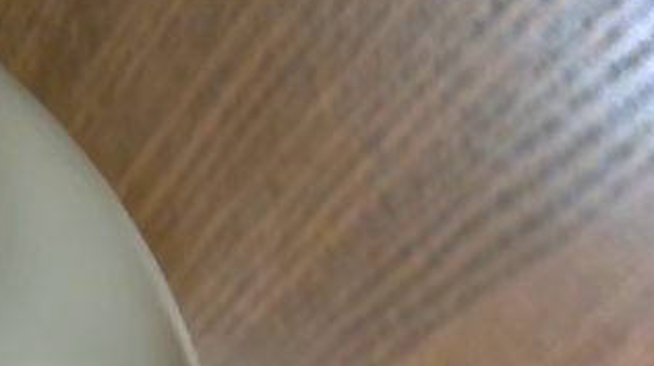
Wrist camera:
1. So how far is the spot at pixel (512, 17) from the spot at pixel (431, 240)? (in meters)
0.037 m.
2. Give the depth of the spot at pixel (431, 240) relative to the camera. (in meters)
0.117 m.
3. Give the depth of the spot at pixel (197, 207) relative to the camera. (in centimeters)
10.7 cm.
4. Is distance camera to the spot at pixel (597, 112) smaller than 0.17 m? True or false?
True.
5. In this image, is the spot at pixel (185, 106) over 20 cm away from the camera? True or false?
False.
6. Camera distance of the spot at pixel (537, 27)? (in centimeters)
10.6 cm.
